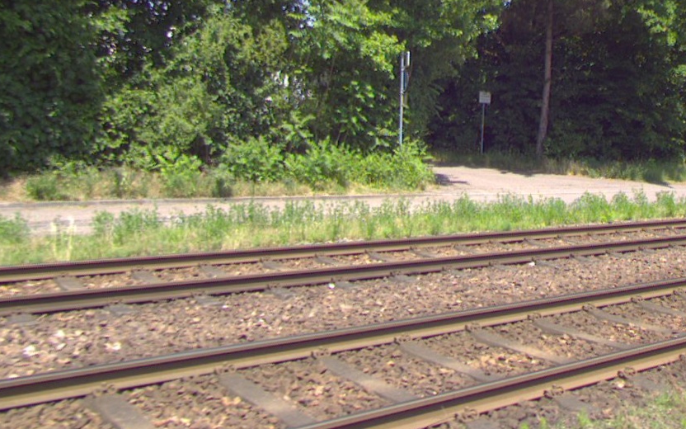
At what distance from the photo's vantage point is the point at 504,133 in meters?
32.3

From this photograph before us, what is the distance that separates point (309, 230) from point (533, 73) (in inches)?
890

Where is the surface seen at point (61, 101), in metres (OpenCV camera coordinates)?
(-5.47, -2.17, 16.75)

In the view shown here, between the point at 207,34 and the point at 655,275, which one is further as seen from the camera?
the point at 207,34

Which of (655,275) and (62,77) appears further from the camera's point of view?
(62,77)

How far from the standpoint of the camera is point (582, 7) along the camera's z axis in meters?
28.0

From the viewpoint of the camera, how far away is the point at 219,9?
18.6 meters

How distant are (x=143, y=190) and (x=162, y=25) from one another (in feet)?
16.9

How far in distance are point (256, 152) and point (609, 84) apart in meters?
17.0

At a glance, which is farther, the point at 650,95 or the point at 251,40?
the point at 650,95

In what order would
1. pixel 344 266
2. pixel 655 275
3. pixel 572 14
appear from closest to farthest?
pixel 344 266 < pixel 655 275 < pixel 572 14

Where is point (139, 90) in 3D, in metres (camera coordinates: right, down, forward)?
(-4.26, -2.54, 17.83)

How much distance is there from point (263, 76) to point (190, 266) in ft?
45.1

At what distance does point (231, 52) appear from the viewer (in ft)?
60.0

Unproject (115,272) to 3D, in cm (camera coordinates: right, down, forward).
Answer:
(-222, 54, 854)

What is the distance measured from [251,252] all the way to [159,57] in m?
10.8

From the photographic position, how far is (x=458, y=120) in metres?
33.1

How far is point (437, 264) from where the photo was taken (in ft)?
29.3

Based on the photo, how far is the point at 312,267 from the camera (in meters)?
9.17

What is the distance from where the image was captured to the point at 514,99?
104 feet

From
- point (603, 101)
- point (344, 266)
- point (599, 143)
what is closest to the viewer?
point (344, 266)

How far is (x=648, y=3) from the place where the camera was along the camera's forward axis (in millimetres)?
27783

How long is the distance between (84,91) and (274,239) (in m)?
8.22
